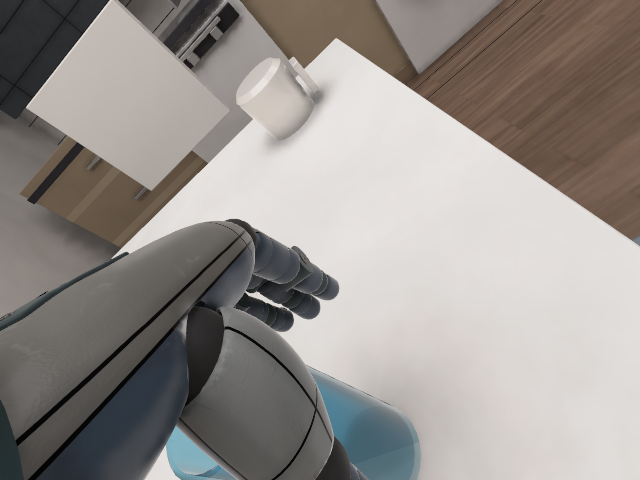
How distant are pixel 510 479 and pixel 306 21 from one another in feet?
5.946

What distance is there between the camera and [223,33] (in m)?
1.482

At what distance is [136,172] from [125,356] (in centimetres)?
124.9

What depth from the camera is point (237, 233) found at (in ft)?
0.387

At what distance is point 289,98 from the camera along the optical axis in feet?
1.834

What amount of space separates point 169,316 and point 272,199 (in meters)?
0.455

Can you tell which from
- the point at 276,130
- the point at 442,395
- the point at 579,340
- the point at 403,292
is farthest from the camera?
the point at 276,130

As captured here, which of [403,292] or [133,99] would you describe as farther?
[133,99]

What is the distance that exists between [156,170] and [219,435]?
1232mm

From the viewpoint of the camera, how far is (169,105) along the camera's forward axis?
1063mm

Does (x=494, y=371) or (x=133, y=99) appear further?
(x=133, y=99)

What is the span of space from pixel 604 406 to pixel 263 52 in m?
1.701

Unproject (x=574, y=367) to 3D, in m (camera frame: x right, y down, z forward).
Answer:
(0.139, 0.070, 0.200)

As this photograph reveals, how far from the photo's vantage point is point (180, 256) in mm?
90

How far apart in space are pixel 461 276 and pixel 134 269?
24.2 cm

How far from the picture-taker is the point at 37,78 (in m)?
2.012

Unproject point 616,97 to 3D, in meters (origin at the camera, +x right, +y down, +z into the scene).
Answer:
(0.902, -0.433, 1.113)

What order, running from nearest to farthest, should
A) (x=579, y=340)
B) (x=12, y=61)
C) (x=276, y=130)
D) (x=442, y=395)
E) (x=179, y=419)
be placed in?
(x=179, y=419), (x=579, y=340), (x=442, y=395), (x=276, y=130), (x=12, y=61)

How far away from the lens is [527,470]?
190 millimetres

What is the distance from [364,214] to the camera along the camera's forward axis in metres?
0.378

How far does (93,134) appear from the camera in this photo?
3.482 feet

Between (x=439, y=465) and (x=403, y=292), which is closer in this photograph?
(x=439, y=465)

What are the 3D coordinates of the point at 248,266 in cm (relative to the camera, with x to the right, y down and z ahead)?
(-2.2, 0.8, 11.2)
